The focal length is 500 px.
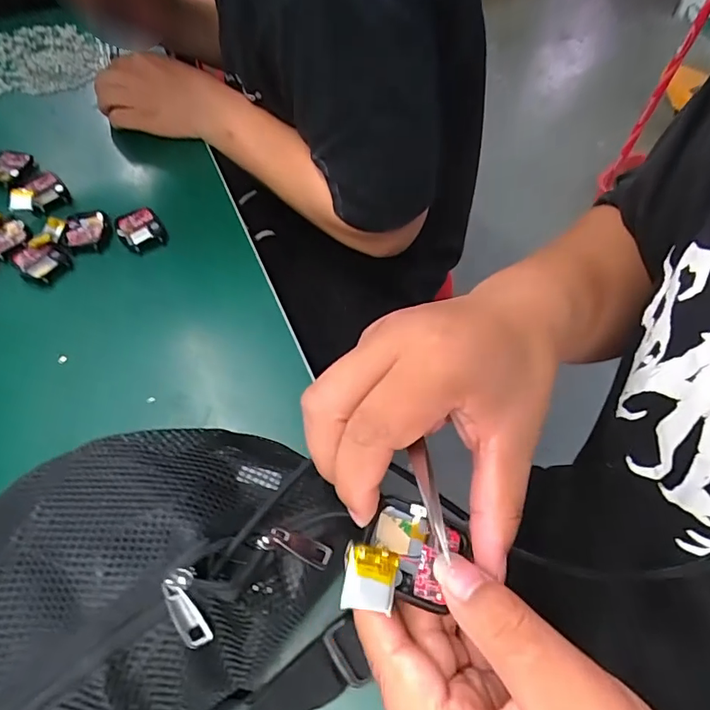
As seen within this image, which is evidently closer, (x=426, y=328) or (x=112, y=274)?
(x=426, y=328)

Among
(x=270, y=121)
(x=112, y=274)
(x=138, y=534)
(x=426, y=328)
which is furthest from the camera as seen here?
(x=270, y=121)

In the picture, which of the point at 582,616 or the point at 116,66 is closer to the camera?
the point at 582,616

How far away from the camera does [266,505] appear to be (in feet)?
0.877

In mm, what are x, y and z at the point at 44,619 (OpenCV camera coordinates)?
(-143, 122, 229)

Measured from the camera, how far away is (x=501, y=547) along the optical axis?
0.196 meters

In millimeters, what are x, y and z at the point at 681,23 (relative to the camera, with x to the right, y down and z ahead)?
(1363, -1384, 2071)

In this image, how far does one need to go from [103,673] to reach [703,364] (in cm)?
31.3

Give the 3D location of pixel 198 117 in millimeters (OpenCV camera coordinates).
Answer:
(-162, -245, 512)

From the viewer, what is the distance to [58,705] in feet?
0.723

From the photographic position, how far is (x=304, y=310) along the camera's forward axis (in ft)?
2.260

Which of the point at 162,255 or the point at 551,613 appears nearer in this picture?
the point at 551,613

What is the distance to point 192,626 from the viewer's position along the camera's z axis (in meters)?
0.237

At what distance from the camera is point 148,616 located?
233mm

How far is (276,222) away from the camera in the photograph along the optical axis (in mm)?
690

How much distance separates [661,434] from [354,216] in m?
0.312

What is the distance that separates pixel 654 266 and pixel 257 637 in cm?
31.1

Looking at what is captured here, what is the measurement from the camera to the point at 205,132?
521mm

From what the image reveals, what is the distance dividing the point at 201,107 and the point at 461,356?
0.448 meters

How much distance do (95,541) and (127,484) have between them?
0.098ft

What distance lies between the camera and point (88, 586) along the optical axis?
23.4cm

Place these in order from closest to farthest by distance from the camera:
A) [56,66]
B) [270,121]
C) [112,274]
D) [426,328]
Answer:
1. [426,328]
2. [112,274]
3. [270,121]
4. [56,66]

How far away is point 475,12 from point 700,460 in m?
0.406
